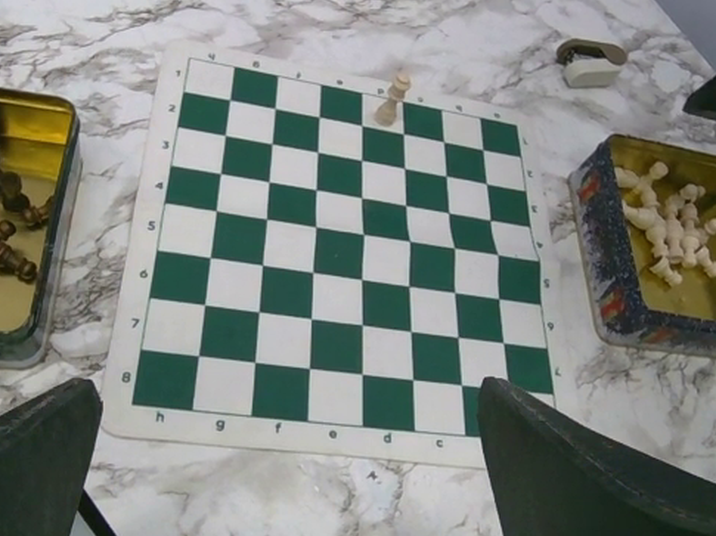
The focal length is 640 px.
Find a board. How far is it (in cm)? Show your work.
Pixel: (335, 290)
Edges: (132, 236), (555, 296)
Size in the image = √((555 - 132)² + (296 - 236)²) = 427 px
True size ≈ 32.7 cm
Distance = focal length × true size / size in the image = 640 × 32.7 / 427 = 49.0 cm
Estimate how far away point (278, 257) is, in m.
0.463
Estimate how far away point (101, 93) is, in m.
0.487
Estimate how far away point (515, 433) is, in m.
0.122
